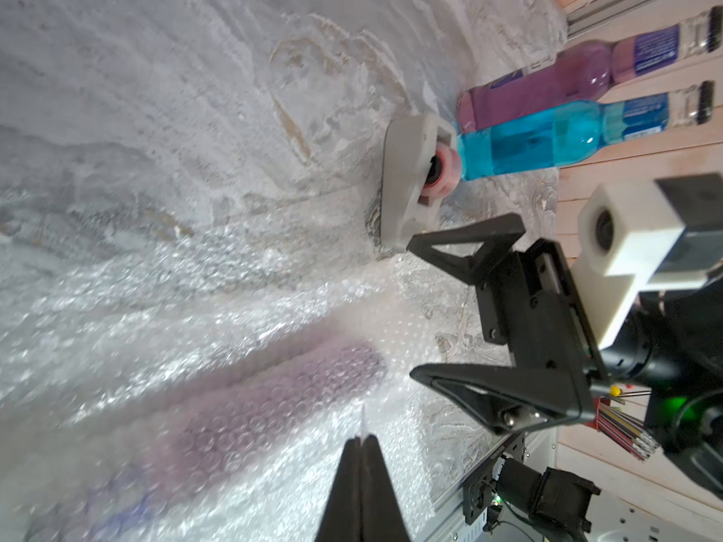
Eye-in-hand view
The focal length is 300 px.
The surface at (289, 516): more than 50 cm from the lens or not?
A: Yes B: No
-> B
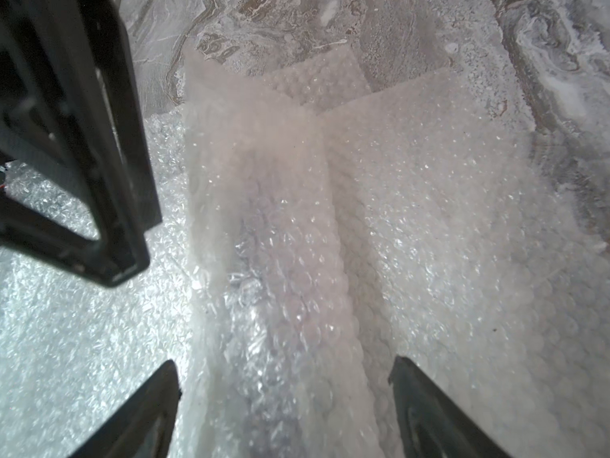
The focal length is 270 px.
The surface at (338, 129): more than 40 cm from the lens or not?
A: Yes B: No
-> B
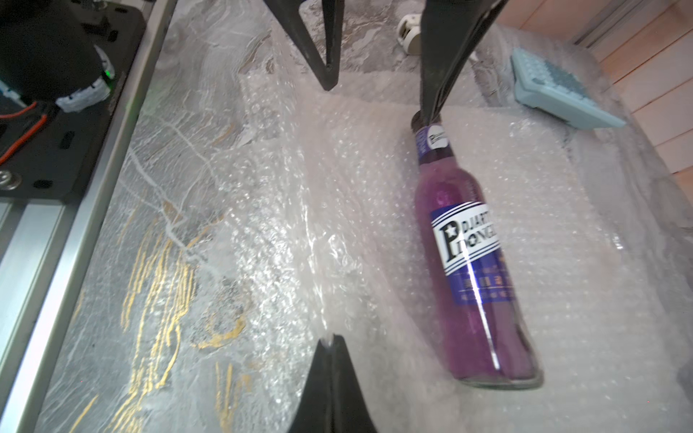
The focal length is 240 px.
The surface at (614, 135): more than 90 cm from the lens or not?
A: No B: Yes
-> A
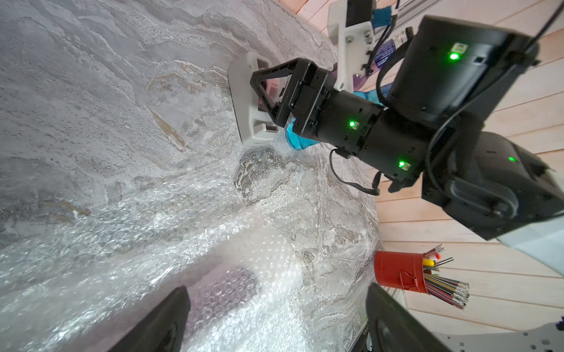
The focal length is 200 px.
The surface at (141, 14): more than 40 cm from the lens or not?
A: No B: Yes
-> A
